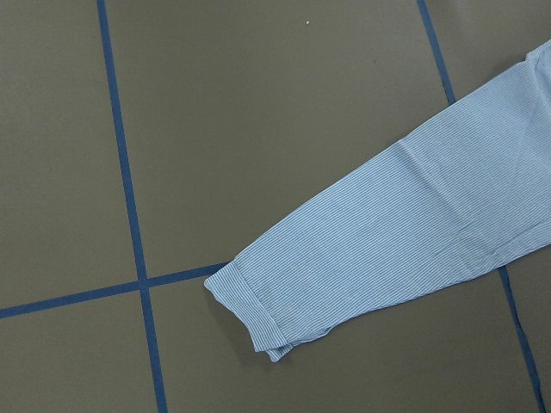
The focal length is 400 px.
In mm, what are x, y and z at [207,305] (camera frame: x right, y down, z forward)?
(-75, 106, 439)

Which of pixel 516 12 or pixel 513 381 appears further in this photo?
pixel 516 12

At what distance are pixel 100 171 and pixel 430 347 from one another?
16.52 inches

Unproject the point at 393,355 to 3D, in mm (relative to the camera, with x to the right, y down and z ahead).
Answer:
(128, 160, 436)

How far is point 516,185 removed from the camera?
1.549ft

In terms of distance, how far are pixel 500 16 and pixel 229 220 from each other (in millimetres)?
434

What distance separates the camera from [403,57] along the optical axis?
1.634 feet

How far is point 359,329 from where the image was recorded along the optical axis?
0.44 metres

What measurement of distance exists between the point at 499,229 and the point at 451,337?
137 mm

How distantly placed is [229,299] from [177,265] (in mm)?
71

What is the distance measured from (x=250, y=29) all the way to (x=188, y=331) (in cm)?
36.8

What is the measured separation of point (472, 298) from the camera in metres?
0.45

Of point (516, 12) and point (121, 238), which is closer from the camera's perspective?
point (121, 238)

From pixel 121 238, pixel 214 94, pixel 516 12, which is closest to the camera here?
pixel 121 238

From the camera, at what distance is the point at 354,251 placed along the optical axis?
0.45 metres

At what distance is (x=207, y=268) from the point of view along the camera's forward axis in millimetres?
446

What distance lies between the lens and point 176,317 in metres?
0.44

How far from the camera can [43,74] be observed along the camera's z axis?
48.0 centimetres

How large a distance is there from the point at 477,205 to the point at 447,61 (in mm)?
184

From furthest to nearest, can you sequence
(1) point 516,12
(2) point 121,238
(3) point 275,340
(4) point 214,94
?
(1) point 516,12 > (4) point 214,94 > (2) point 121,238 > (3) point 275,340

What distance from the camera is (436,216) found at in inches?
18.24

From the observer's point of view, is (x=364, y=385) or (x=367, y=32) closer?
(x=364, y=385)

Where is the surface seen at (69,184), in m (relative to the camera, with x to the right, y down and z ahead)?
(-0.236, -0.028, 0.458)
